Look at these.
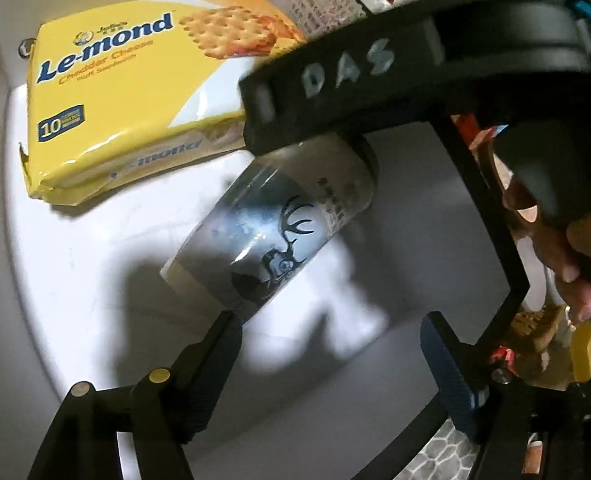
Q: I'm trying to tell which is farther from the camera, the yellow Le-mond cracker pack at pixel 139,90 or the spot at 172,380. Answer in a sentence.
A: That would be the yellow Le-mond cracker pack at pixel 139,90.
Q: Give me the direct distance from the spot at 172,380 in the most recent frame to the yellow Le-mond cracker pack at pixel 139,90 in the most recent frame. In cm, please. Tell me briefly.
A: Somewhere around 14.4 centimetres.
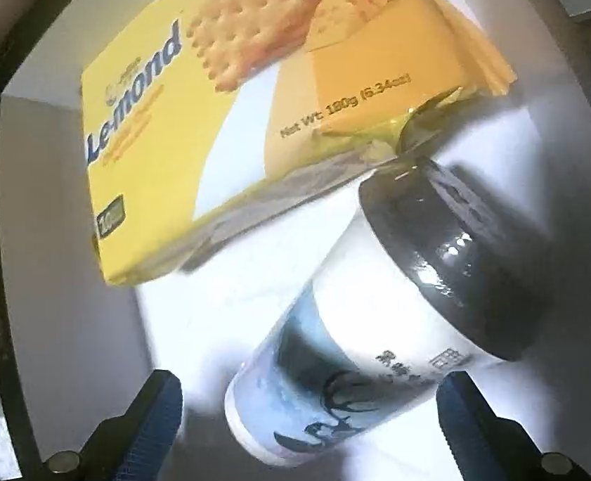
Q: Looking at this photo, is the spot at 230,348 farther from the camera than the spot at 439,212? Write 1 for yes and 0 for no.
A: 1
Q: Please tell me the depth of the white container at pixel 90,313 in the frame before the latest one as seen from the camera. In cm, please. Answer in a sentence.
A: The white container at pixel 90,313 in the frame before the latest one sits about 15.0 centimetres away.
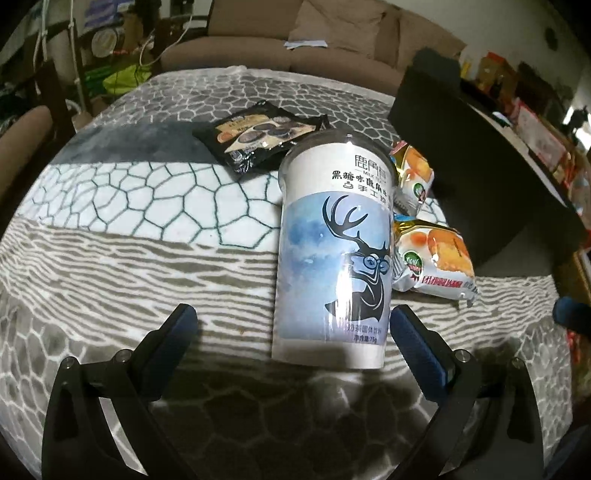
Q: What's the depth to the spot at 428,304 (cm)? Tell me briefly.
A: 15.8 centimetres, roughly.
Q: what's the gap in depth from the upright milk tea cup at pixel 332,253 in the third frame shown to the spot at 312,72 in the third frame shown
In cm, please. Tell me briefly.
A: Around 69.6 centimetres deeper.
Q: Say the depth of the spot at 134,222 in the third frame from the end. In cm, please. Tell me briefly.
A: 17.8 centimetres.
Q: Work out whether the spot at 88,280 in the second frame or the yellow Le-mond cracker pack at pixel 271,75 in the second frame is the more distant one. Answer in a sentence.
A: The farther one is the spot at 88,280 in the second frame.
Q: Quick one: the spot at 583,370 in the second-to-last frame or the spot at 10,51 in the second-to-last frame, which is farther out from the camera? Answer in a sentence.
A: The spot at 10,51 in the second-to-last frame, it's more distant.
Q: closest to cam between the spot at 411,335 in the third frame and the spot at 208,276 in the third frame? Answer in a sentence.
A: I'd say the spot at 411,335 in the third frame.
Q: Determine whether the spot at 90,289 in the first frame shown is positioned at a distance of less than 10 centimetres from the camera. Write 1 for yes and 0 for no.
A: 0
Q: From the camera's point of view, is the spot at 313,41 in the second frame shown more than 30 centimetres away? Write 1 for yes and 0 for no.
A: 0
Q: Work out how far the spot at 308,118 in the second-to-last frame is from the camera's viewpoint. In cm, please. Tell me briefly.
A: Around 14.8 centimetres.
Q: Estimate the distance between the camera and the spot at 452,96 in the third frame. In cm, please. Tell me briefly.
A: 19.1 centimetres from the camera.
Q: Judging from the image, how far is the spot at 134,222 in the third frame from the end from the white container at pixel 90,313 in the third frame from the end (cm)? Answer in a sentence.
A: I'd say 6.6 centimetres.
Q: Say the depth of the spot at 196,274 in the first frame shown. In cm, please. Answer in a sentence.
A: That's 13.4 centimetres.
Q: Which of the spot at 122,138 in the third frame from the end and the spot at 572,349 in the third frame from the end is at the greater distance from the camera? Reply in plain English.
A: The spot at 572,349 in the third frame from the end, by depth.
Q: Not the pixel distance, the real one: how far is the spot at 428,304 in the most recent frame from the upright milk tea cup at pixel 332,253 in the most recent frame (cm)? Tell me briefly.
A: Close to 11.6 centimetres.
